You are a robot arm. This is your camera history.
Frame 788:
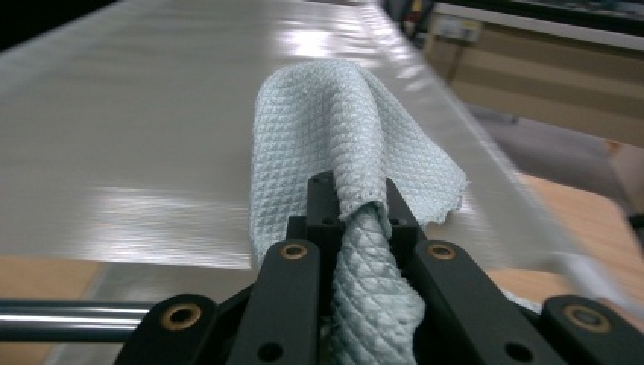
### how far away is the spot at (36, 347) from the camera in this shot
Close to 248 millimetres.

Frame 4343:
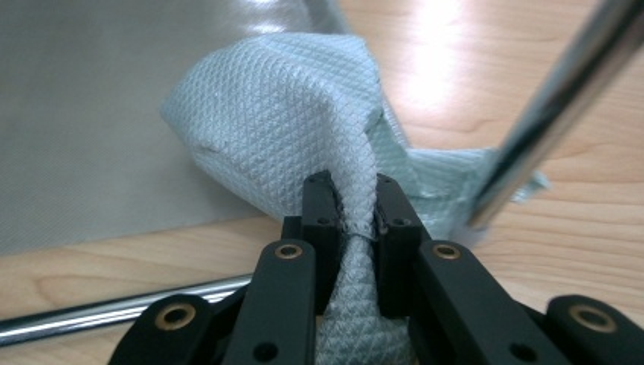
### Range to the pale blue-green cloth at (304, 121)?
About 93 millimetres.

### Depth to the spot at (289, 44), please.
Approximately 107 millimetres.

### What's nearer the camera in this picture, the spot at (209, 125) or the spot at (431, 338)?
The nearer one is the spot at (431, 338).

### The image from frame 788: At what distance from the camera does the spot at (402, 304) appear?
Around 68 millimetres.

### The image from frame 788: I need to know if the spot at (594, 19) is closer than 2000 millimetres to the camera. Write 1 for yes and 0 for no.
1

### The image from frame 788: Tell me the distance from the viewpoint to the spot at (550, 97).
Around 1411 millimetres.

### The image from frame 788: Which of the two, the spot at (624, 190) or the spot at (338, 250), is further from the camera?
My answer is the spot at (624, 190).

